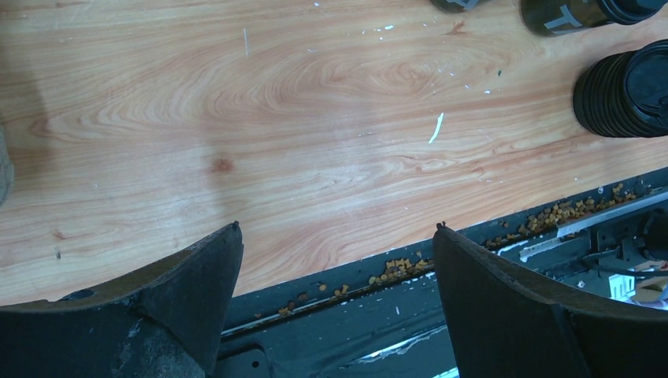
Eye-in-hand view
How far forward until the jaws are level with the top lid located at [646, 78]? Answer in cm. About 22 centimetres.
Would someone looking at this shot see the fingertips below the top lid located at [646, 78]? Yes.
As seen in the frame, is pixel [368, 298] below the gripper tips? Yes.
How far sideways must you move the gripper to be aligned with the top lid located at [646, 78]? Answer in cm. Estimate: 31 centimetres right.
